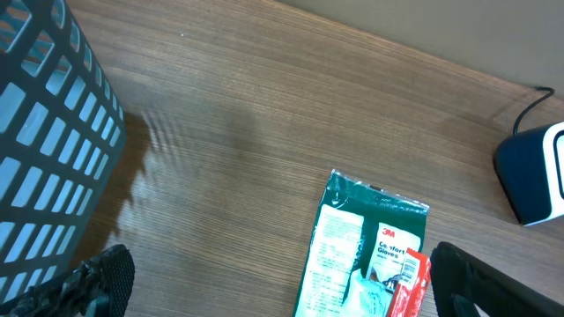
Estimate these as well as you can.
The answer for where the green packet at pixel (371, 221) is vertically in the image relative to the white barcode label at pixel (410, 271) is up.
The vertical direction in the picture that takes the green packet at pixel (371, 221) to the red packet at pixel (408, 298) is down.
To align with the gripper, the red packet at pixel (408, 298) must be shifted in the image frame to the left.
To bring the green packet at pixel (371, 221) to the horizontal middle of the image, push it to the left.
